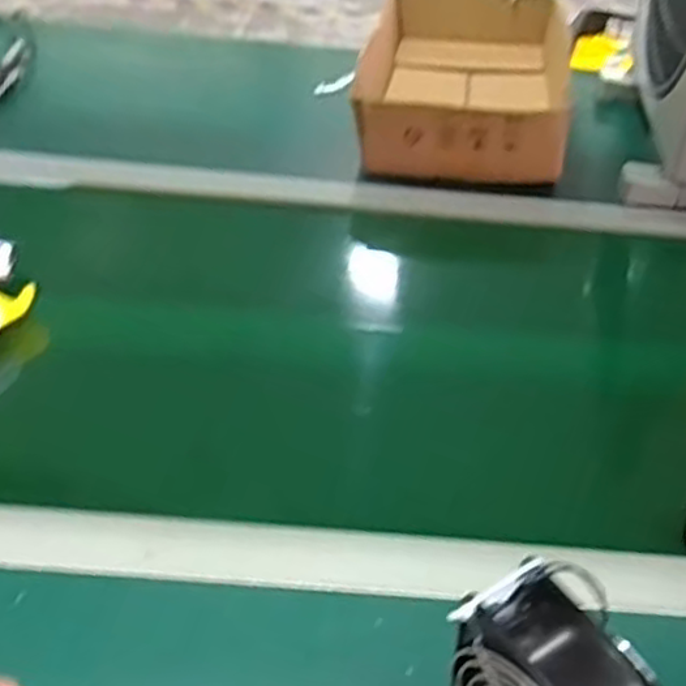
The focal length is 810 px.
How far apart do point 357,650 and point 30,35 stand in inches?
38.68

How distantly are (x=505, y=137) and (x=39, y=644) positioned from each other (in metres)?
0.607

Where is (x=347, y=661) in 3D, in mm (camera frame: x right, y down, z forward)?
(3, 181, 452)

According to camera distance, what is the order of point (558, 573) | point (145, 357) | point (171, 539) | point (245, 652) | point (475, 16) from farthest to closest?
1. point (475, 16)
2. point (145, 357)
3. point (171, 539)
4. point (245, 652)
5. point (558, 573)

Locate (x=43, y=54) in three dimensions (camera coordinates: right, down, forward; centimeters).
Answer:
(-35.9, -35.1, 112.1)

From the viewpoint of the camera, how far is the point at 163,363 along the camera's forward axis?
0.935 metres

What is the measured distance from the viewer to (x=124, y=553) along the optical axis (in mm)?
514

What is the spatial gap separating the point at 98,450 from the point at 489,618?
670 mm

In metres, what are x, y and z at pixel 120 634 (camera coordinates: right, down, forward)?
(-0.124, 0.166, 0.472)

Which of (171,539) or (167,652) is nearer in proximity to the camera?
(167,652)

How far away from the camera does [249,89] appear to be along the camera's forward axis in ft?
3.698

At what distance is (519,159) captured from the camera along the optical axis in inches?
32.57

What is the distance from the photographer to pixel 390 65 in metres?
1.043

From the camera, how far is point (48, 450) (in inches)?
35.78

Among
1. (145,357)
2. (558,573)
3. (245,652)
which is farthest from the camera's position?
(145,357)

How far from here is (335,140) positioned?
42.34 inches

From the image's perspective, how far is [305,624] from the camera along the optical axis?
1.554ft

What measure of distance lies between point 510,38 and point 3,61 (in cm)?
62.0

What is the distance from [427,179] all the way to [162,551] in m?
0.495

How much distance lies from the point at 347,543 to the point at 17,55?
844 mm

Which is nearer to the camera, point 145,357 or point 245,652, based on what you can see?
point 245,652

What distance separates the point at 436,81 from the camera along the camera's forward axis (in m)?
1.048
